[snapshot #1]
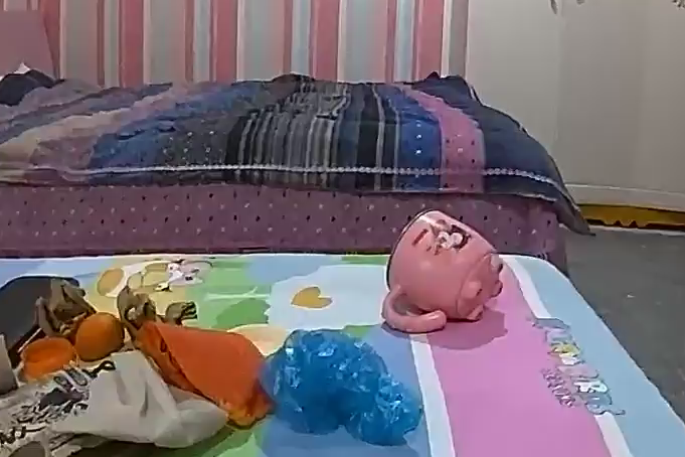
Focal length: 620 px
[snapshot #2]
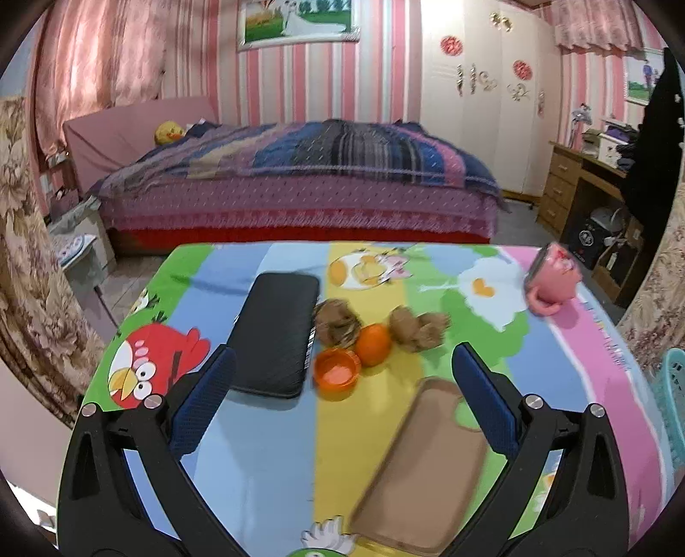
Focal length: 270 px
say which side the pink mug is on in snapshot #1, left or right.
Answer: right
